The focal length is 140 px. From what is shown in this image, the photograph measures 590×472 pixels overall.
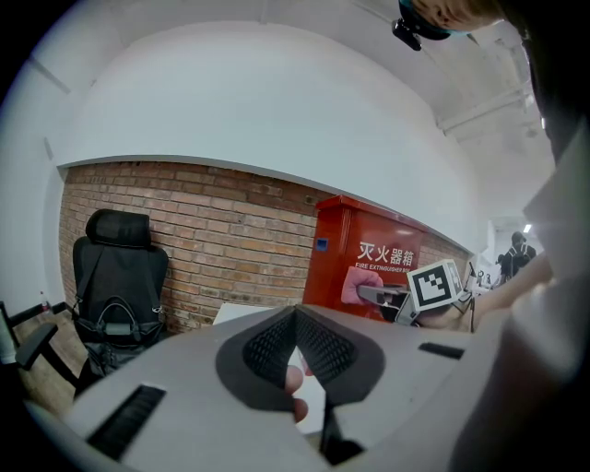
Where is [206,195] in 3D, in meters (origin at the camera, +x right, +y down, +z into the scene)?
(-0.448, -0.211, 0.636)

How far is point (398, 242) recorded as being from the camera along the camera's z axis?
349 millimetres

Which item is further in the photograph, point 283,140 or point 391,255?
point 283,140

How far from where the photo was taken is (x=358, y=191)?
66.2 cm

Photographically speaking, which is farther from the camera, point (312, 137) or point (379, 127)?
point (379, 127)

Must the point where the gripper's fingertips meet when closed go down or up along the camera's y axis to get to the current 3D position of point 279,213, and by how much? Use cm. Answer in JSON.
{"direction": "up", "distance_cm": 17.7}

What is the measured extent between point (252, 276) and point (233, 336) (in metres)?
0.688

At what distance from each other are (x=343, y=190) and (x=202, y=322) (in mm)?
1053

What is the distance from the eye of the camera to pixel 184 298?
0.618 m

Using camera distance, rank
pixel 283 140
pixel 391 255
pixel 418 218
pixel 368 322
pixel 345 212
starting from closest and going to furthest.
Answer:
pixel 368 322, pixel 345 212, pixel 391 255, pixel 283 140, pixel 418 218

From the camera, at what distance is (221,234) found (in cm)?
66.2

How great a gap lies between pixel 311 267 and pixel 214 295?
56.4 centimetres

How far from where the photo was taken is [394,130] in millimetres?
705

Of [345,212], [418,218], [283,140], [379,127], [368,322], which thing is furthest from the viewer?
[418,218]

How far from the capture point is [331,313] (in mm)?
93

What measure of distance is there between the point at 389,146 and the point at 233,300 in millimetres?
1322

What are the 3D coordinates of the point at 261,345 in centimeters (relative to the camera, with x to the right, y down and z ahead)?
(-1.8, 6.1, 6.6)

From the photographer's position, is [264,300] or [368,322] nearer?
[368,322]

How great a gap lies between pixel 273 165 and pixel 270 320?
1.976 feet

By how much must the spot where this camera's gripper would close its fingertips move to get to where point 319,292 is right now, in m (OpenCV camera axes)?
(0.062, 0.101, 0.256)

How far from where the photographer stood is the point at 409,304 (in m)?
0.173

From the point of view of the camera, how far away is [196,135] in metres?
0.463

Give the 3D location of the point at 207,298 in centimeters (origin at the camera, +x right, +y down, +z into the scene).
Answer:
(-46.6, 33.3, 64.9)

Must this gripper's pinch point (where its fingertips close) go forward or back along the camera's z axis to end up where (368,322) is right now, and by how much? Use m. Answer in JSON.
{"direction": "back", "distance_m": 0.035}

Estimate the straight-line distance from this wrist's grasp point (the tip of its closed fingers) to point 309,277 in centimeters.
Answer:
36.7

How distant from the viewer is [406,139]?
737 millimetres

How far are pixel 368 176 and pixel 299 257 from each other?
0.587m
